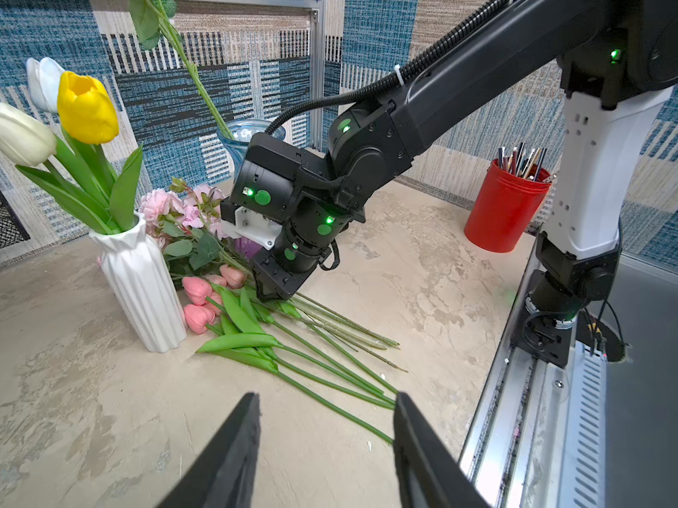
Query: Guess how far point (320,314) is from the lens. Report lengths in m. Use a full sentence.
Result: In this image, the depth of point (320,314) is roughly 0.458 metres.
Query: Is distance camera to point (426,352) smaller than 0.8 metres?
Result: Yes.
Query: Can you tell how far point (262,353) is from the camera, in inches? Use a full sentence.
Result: The depth of point (262,353) is 15.2 inches.
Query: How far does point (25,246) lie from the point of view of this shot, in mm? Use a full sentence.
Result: From the viewpoint of this photo, point (25,246) is 489 millimetres away.
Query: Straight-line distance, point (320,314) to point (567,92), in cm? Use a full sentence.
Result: The direct distance between point (320,314) and point (567,92) works out to 40.7 centimetres.
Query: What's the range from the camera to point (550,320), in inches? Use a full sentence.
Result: Seen from the camera, point (550,320) lies at a depth of 18.6 inches.
